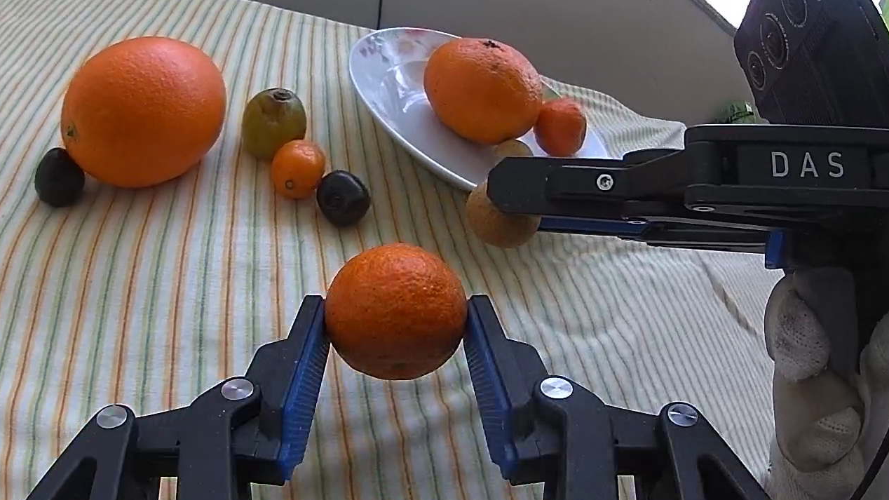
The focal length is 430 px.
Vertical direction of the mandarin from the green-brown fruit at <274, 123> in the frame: down
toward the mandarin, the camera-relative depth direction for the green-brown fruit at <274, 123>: closer
